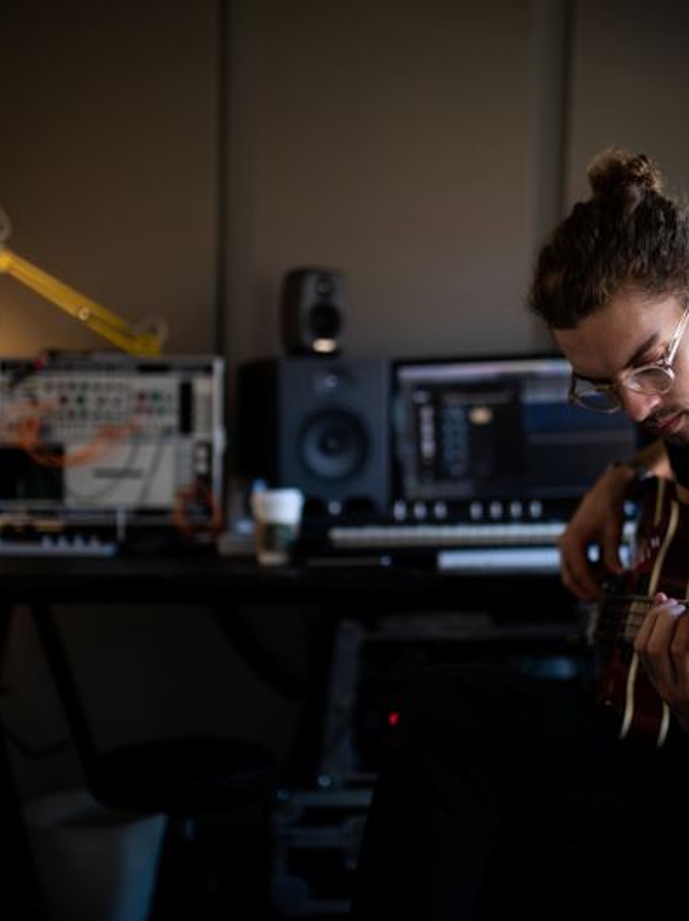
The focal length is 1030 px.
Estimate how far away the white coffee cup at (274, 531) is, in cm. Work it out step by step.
Endpoints: (276, 488), (276, 566)
Real size: about 16.3 cm
Apparent size = 566 - 488 = 78 px
Depth = focal length * real size / apparent size = 1030 * 16.3 / 78 = 215.2 cm
